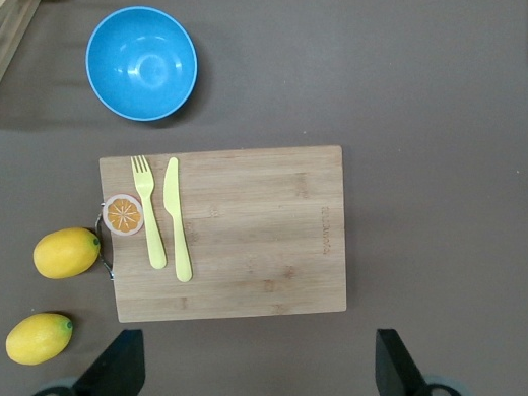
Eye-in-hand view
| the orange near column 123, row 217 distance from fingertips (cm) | 43.2 |
